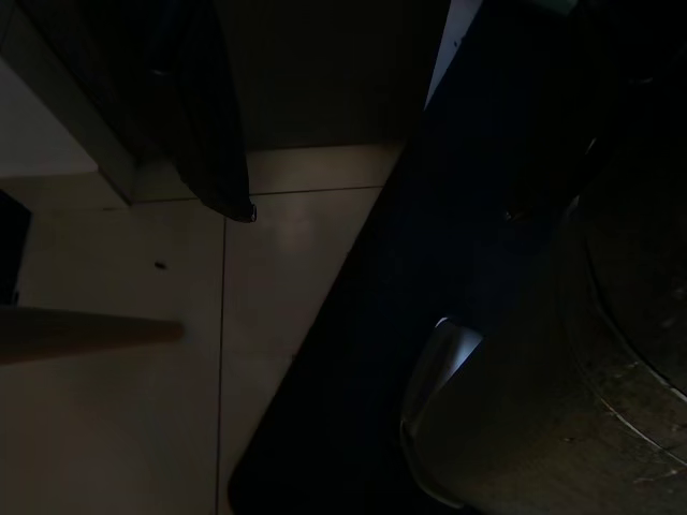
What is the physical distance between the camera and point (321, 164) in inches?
29.75

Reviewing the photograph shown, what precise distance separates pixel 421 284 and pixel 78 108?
0.562 meters

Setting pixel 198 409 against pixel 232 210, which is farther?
pixel 198 409

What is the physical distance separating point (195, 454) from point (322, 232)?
36.9 cm

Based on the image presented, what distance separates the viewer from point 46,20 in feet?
1.655

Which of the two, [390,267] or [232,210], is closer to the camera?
[232,210]

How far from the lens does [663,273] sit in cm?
9.5

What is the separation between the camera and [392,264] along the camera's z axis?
66.3 centimetres

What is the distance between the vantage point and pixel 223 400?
584 mm

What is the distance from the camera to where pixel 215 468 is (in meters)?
0.554

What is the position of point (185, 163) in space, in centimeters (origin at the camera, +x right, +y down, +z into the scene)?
(-3.2, -2.1, 8.7)

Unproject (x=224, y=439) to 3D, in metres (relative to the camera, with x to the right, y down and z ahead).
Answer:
(-0.160, 0.234, 0.567)

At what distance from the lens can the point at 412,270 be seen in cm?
65.8

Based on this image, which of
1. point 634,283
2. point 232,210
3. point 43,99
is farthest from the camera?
point 43,99

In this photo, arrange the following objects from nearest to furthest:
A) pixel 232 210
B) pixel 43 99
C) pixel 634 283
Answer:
pixel 634 283 → pixel 232 210 → pixel 43 99

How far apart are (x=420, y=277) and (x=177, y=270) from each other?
1.226ft

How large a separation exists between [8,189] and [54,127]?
17.5 cm

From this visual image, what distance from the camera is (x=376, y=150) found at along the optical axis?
0.772 metres

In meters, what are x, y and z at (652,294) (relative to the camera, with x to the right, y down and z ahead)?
(0.070, 0.007, 0.096)

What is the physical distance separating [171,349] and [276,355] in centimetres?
15.1

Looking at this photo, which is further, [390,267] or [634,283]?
[390,267]

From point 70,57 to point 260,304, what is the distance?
41.3 centimetres

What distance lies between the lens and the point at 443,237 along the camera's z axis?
2.241 ft
